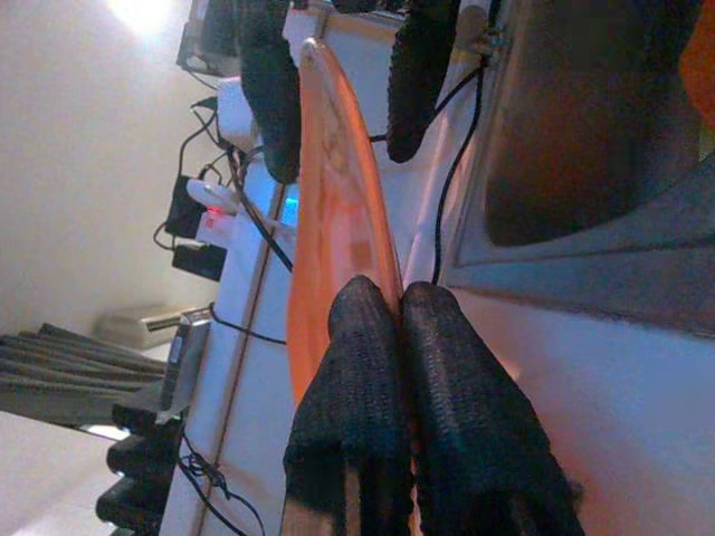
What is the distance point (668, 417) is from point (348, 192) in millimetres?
116

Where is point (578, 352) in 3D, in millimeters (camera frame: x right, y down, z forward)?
(73, 28, 153)

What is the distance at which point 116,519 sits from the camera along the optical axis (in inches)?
20.06

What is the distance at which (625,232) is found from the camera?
0.482 feet

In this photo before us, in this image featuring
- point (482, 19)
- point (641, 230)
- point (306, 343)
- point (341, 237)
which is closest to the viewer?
point (641, 230)

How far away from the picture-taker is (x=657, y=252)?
12.7 cm

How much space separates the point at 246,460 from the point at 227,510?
58 millimetres

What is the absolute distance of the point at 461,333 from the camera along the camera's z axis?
73 millimetres

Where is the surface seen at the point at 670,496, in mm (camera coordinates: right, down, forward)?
(70, 51, 102)

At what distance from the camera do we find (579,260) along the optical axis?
0.562 ft

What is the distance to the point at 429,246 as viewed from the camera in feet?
1.63

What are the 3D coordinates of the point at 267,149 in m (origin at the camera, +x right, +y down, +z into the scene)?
(-0.036, -0.047, 0.173)

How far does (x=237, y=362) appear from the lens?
49.8 centimetres

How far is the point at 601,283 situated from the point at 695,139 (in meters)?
0.29

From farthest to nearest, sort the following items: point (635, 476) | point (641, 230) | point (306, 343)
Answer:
point (306, 343) → point (641, 230) → point (635, 476)

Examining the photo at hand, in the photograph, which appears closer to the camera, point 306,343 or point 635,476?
point 635,476

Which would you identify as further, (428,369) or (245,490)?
(245,490)

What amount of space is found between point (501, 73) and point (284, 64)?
1.104 feet

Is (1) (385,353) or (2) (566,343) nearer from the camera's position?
(1) (385,353)

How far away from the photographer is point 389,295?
97mm

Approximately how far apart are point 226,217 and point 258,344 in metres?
0.15

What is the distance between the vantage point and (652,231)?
0.13m
